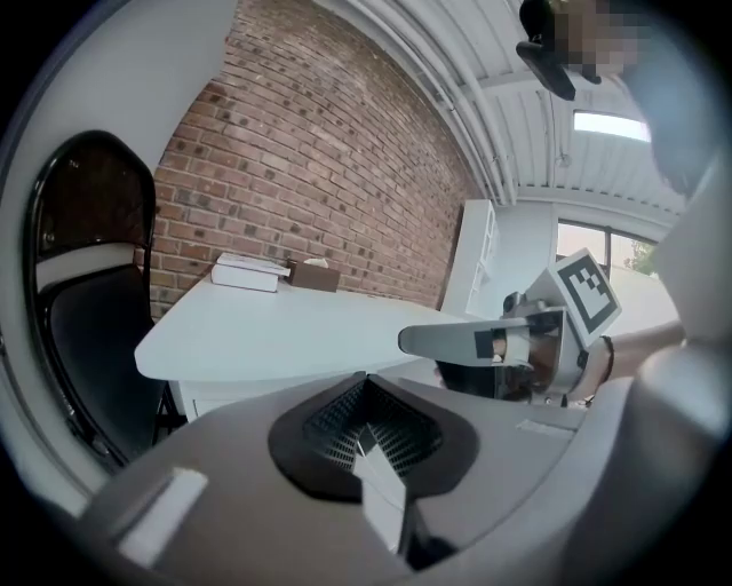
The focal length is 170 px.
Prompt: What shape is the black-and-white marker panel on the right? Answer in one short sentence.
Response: The marker panel is square.

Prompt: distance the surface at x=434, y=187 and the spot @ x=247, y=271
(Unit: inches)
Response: 59 inches

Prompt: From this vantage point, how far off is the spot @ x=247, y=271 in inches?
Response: 15 inches

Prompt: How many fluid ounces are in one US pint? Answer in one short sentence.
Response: There are 16 US fluid ounces in one US pint.

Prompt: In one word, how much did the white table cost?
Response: Unknown

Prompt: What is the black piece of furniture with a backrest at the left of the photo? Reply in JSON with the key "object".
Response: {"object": "chair"}

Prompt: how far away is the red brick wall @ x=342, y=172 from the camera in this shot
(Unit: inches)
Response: 30 inches

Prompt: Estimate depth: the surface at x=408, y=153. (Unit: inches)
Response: 40 inches

